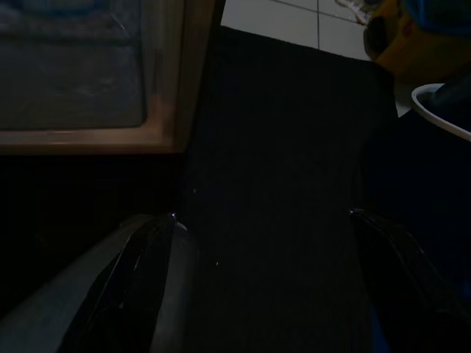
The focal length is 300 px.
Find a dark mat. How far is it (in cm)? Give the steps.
Pixel: (280, 184)
Edge pixels: (181, 186), (352, 207)
Span in the image = √((352 - 181)² + (207 - 186)²) = 172 px
Physical span ≈ 24.9 cm
Depth = focal length · physical span / span in the image = 300 · 24.9 / 172 = 43.4 cm
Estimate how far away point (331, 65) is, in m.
0.506
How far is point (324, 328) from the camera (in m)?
0.378
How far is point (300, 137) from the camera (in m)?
0.447
